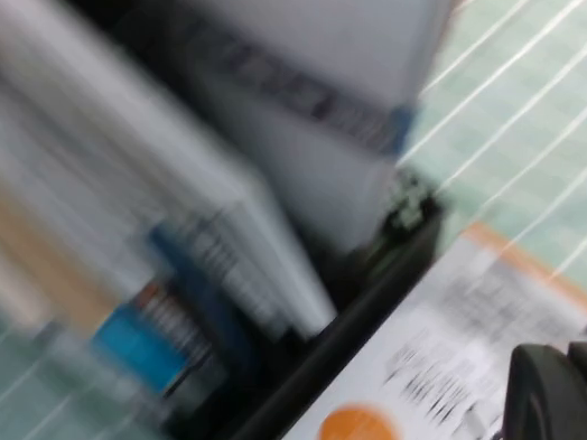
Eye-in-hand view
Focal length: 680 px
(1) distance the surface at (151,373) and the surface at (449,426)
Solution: ~19.9 cm.
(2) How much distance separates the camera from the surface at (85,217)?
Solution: ~31.4 cm.
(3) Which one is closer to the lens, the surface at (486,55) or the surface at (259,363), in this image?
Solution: The surface at (259,363).
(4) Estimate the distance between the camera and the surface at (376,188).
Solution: ~46.7 cm.
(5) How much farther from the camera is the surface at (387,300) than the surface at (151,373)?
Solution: ~11.3 cm.
